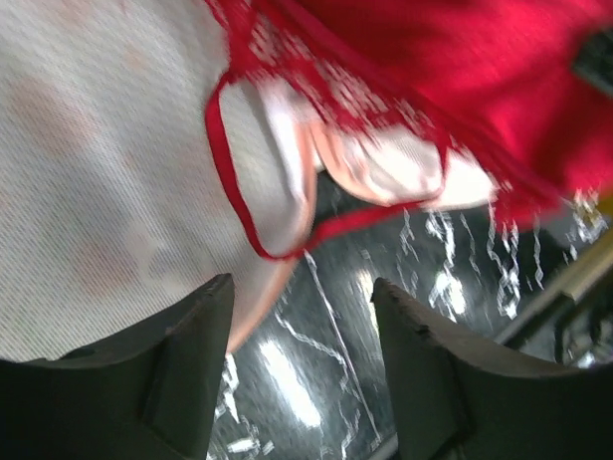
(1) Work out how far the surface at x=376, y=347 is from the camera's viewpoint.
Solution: 8.6 in.
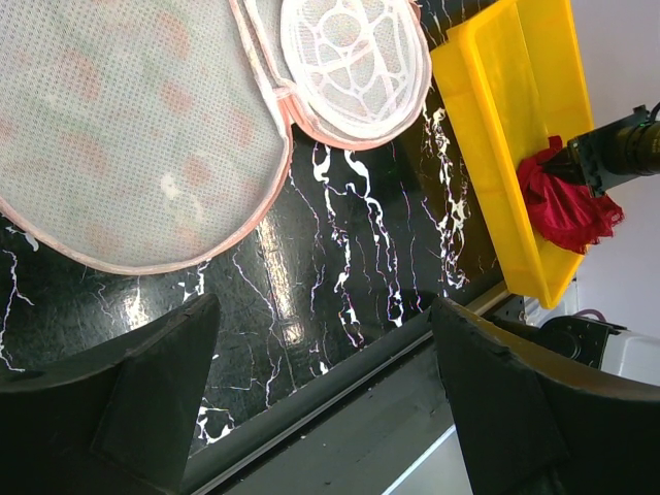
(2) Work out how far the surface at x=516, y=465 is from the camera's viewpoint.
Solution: 3.2 in.
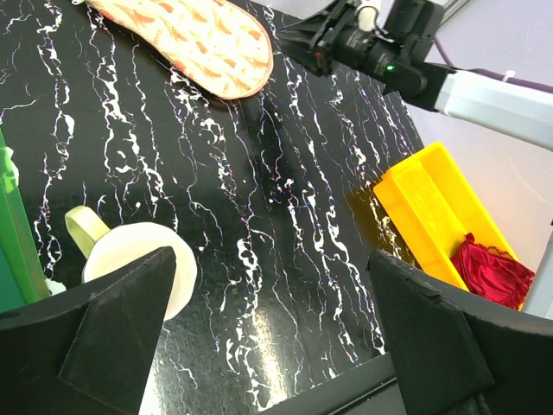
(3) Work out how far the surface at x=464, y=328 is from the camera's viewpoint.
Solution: 2.9 in.
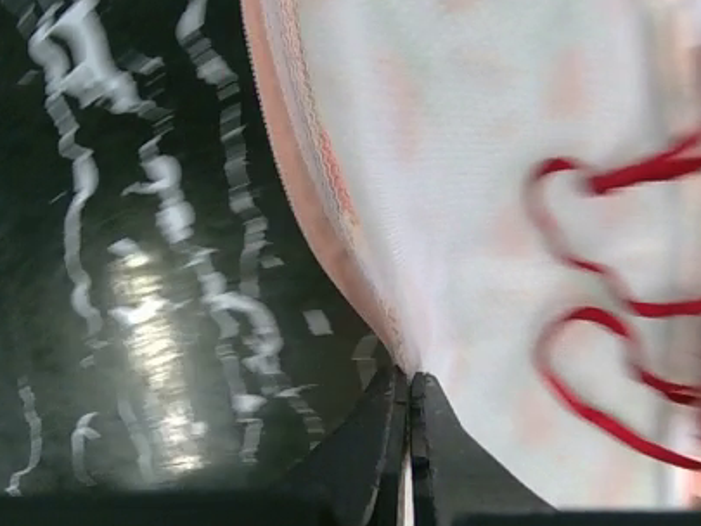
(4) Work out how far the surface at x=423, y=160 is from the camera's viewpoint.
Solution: 9.3 in.
